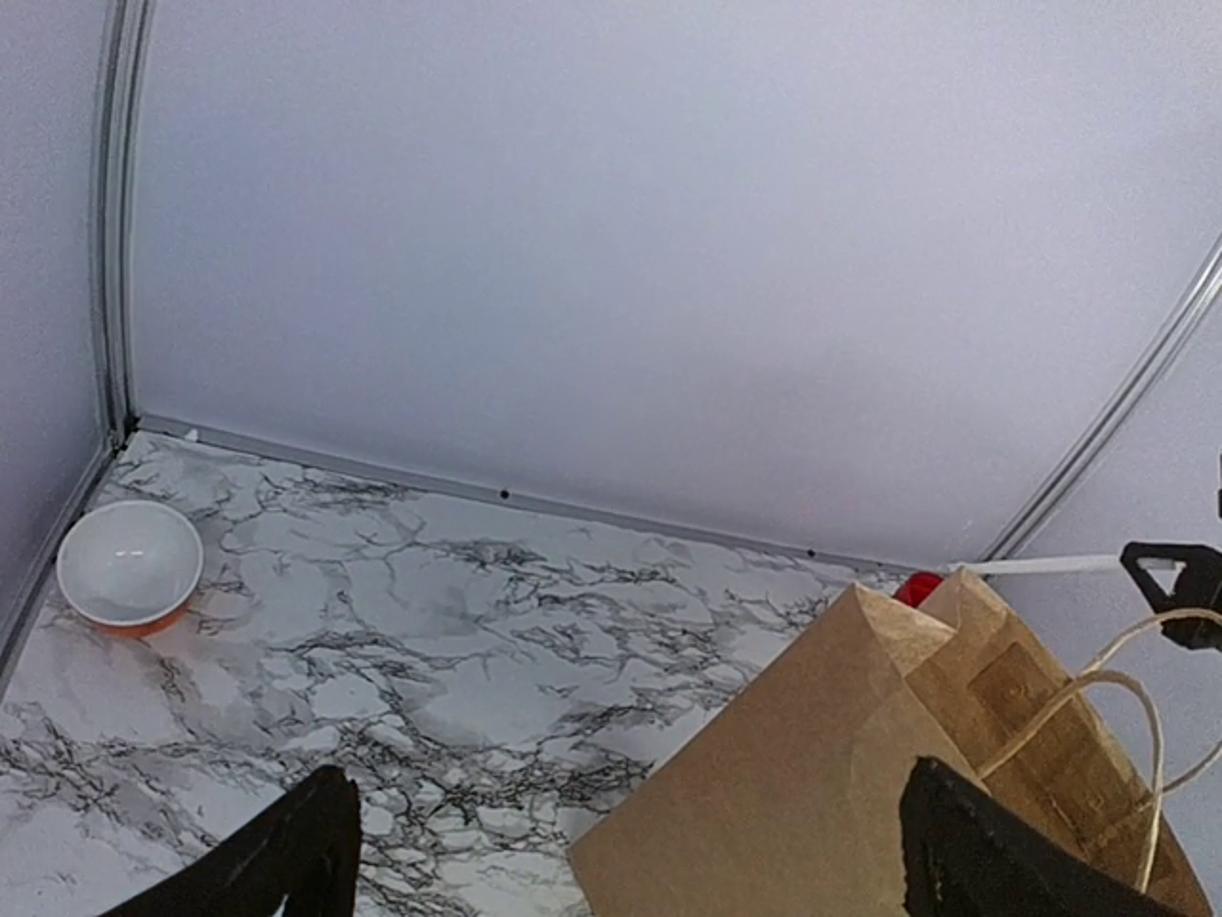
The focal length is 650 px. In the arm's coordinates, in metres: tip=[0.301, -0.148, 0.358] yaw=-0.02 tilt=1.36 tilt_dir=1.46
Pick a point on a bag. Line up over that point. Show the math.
Bag: pixel (770, 816)
Where the gripper would land: below the picture
Gap right in the picture ~ 0.129 m
Gap up in the picture ~ 0.068 m
Picture right, in the arm's axes = (cos(yaw), sin(yaw)) = (cos(-0.02), sin(-0.02)) = (1.000, -0.020)
Picture up, in the arm's axes = (-sin(yaw), cos(yaw)) = (0.020, 1.000)
Move = gap right * picture right + gap up * picture up = 0.129 * (1.000, -0.020) + 0.068 * (0.020, 1.000) = (0.130, 0.065) m
Goal = tip + move = (0.301, -0.148) + (0.130, 0.065) = (0.431, -0.083) m
Distance to move = sqrt(0.130**2 + 0.065**2) = 0.145 m
Lined up to begin with (within 0.02 m)? 0.145 >= 0.02, so no
